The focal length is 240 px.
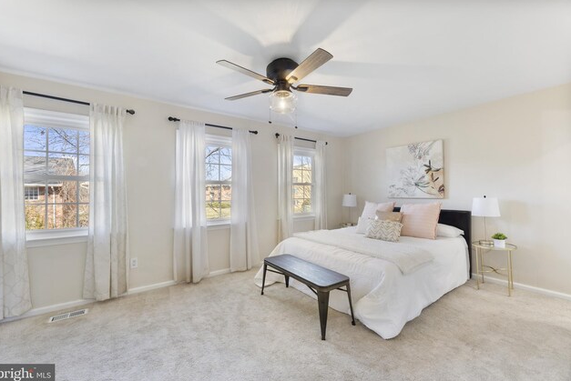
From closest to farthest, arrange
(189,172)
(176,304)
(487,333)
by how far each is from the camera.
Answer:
(487,333)
(176,304)
(189,172)

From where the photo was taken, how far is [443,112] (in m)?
3.60

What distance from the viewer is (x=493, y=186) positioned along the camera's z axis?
3.19 metres

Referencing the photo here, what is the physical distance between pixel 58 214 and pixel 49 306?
97 centimetres

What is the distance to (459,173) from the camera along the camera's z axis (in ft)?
11.5

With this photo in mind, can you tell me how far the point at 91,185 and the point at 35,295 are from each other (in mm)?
1215

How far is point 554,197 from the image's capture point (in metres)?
2.76

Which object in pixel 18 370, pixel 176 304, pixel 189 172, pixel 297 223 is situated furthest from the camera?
pixel 297 223

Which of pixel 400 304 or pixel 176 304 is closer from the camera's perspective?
pixel 400 304

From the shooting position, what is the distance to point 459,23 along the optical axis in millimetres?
1695

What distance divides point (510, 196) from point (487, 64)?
5.88 feet

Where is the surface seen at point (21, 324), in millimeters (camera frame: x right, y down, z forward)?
(-2485, 1259, 2197)

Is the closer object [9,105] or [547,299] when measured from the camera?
[9,105]

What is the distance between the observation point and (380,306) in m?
2.02

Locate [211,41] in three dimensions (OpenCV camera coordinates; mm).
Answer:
(-592, -1196, 1887)

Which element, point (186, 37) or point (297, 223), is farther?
point (297, 223)

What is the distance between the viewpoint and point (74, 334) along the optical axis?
2057 mm

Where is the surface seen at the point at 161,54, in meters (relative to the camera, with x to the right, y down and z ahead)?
(-1.09, -1.20, 2.07)

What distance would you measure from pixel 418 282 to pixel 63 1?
11.7ft

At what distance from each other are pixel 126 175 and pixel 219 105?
1.51 m

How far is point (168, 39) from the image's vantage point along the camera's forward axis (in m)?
1.87

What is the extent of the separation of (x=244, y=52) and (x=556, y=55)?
2.76 metres

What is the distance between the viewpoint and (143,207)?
3001mm
